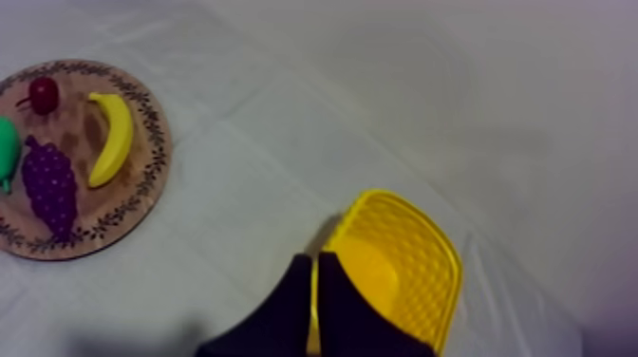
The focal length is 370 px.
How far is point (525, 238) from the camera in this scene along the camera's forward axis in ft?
2.089

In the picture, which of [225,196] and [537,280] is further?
[537,280]

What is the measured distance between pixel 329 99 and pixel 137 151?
34.2 cm

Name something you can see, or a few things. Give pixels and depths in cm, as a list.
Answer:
- grapes (49, 185): 30.9 cm

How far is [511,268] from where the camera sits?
642mm

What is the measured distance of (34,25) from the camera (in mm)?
425

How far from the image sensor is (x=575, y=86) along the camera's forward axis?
0.461 metres

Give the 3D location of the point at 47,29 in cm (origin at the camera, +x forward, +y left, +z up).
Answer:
(43.4, 45.6, 24.3)

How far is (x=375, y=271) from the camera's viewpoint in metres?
0.485

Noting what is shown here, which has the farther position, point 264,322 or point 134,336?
point 134,336

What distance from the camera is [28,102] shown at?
368 mm

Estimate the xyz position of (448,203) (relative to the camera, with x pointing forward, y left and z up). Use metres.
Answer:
(0.642, -0.215, -0.043)

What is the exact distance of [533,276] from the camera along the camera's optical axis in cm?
66.2

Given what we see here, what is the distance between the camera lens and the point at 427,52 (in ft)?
1.780

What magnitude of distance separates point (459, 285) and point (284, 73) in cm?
43.7

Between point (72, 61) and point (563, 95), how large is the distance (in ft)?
2.428

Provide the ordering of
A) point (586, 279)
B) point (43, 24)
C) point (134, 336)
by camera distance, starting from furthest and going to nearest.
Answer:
1. point (586, 279)
2. point (43, 24)
3. point (134, 336)

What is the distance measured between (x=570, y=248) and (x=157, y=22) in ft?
2.846
